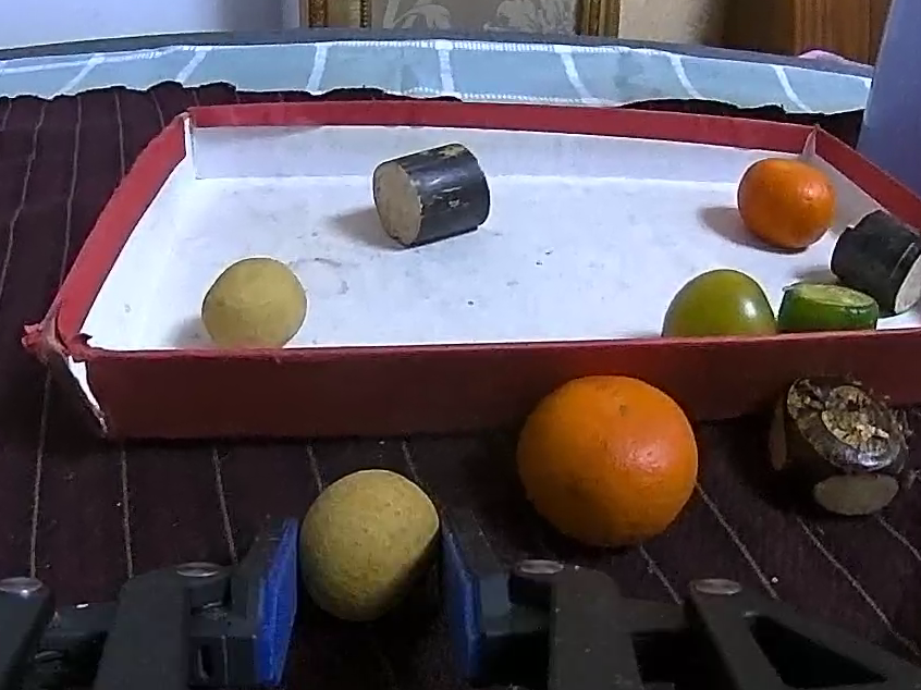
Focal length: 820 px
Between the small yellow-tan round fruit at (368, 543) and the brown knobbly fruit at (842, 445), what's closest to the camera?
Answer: the small yellow-tan round fruit
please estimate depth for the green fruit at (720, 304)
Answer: 8.6 inches
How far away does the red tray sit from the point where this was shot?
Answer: 7.8 inches
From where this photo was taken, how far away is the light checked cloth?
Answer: 22.8 inches
